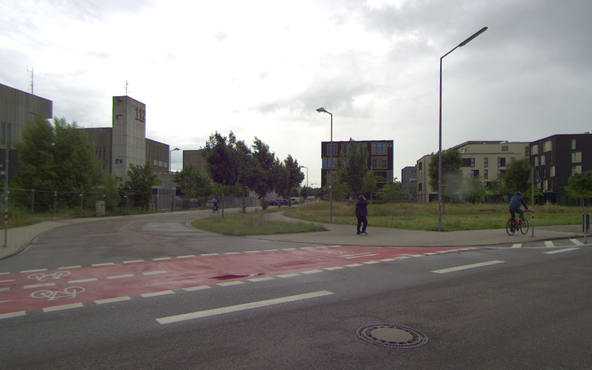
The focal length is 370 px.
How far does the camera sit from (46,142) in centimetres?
3058

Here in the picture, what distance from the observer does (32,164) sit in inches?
1172

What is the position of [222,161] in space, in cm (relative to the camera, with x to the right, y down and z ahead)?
(-535, -161, 2681)

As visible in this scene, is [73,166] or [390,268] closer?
[390,268]

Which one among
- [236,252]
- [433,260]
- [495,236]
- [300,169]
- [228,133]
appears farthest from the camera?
[300,169]

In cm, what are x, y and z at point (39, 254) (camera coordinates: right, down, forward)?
(-710, 185, 989)

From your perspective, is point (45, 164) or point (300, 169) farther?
point (300, 169)

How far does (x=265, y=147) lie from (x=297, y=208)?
40.8 feet

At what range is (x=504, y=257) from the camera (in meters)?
10.2

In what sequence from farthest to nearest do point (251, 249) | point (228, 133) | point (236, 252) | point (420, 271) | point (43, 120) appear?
point (43, 120)
point (228, 133)
point (251, 249)
point (236, 252)
point (420, 271)

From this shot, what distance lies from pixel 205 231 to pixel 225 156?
409 inches

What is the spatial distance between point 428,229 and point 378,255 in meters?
9.08

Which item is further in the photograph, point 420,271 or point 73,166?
point 73,166

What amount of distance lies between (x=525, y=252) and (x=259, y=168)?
96.2 feet

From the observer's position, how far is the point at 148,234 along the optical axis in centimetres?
1492

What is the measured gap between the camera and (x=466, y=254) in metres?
10.5

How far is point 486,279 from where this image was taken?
7.22 meters

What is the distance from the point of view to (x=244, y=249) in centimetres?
1107

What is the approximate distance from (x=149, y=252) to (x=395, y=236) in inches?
379

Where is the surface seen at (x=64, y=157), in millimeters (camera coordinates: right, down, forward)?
(-20848, -2357, 32413)

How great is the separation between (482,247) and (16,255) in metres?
13.9

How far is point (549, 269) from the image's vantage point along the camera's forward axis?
840 cm

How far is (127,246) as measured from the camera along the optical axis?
11.3 m
